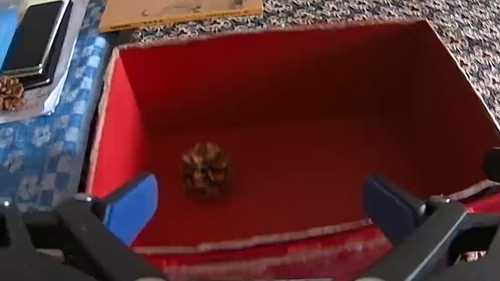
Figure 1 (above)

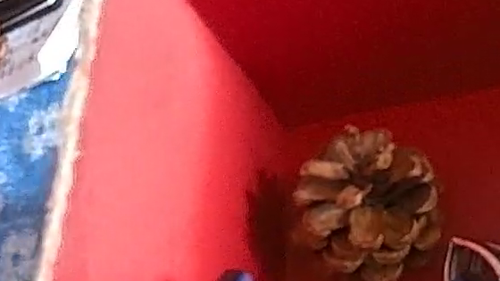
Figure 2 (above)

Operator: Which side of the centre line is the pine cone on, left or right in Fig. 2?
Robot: right
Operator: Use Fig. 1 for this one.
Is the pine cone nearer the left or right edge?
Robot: left
